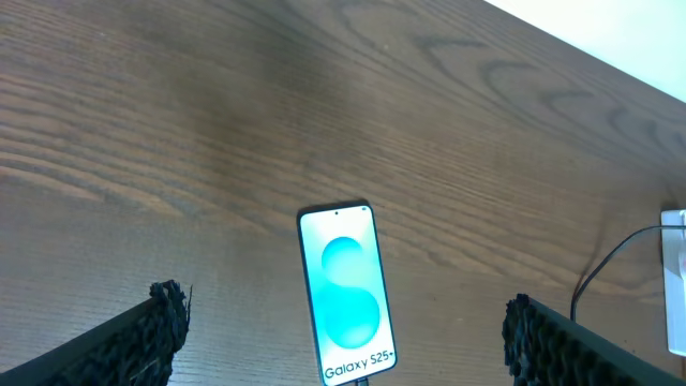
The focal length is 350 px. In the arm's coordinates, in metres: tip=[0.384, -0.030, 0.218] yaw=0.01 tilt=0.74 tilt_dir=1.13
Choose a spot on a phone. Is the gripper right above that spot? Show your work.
Phone: pixel (337, 226)
Going straight down, the gripper lands at: (246, 279)
Offset right in the picture ≈ 0.078 m
Offset up in the picture ≈ 0.048 m
Picture right, in the arm's axes = (cos(yaw), sin(yaw)) = (cos(0.01), sin(0.01)) = (1.000, 0.010)
Picture up, in the arm's axes = (-sin(yaw), cos(yaw)) = (-0.010, 1.000)
Move = offset right × picture right + offset up × picture up = 0.078 × (1.000, 0.010) + 0.048 × (-0.010, 1.000) = (0.078, 0.049) m
Target = tip + move = (0.384, -0.030) + (0.078, 0.049) = (0.462, 0.019) m
Distance to move = √(0.078² + 0.049²) = 0.092 m
Lined up (within 0.02 m)? 0.092 ≥ 0.02, so no
